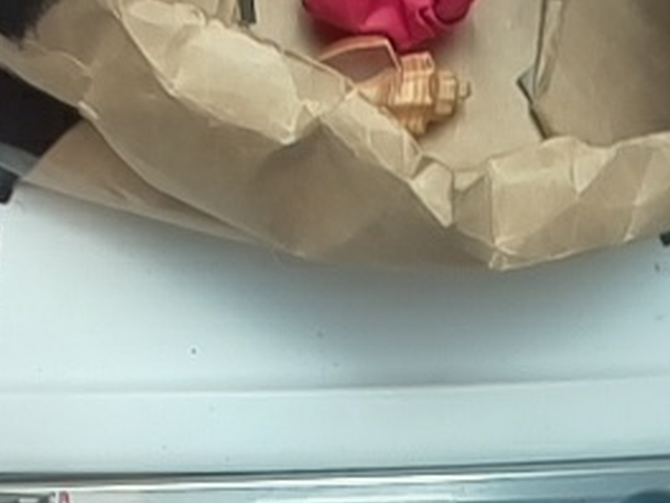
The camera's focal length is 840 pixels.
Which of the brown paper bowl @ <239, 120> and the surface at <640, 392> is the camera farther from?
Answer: The surface at <640, 392>.
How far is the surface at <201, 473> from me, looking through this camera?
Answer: 27 centimeters.
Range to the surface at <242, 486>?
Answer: 27 centimeters.
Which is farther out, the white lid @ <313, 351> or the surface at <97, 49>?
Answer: The white lid @ <313, 351>.
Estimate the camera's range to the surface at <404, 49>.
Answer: 28 centimeters.
